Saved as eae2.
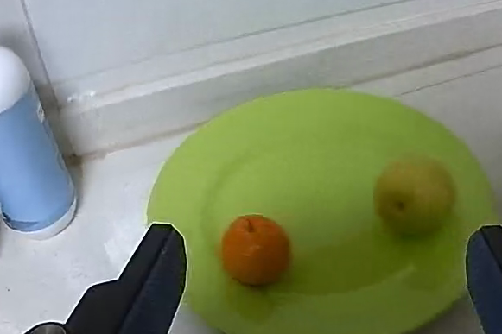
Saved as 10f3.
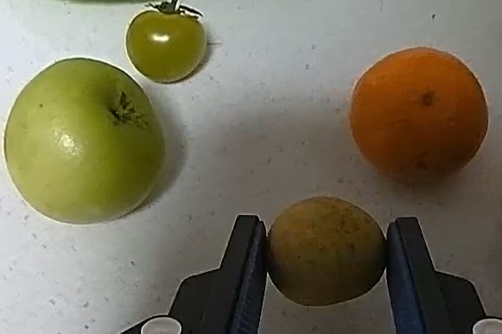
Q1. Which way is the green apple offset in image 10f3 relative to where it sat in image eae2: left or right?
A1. left

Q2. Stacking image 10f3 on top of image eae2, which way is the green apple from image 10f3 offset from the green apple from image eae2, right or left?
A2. left

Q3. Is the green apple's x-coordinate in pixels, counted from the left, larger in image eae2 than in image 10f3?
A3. yes

